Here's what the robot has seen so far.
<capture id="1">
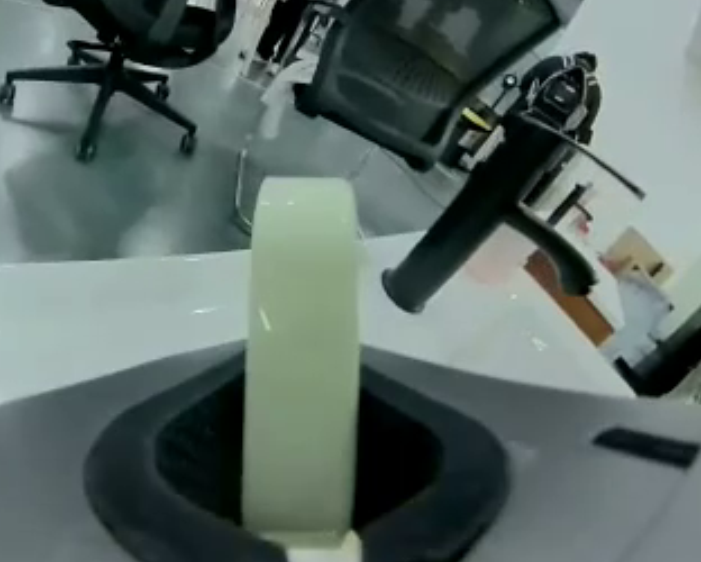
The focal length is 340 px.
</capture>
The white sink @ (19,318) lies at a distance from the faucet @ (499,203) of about 29.4 centimetres.
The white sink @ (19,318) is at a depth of 11.3 centimetres.
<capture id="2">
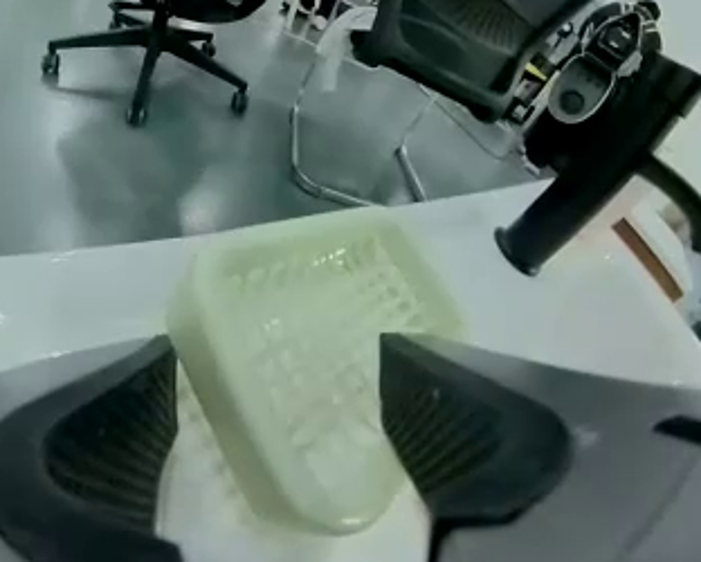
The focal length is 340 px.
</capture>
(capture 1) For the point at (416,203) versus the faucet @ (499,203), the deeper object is the point at (416,203).
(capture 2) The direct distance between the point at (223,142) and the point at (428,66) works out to 59.5 centimetres.
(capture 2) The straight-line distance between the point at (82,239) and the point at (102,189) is 13.9 centimetres.
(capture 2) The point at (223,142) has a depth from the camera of 85.7 centimetres.
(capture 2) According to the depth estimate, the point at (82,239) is 53.6 centimetres from the camera.
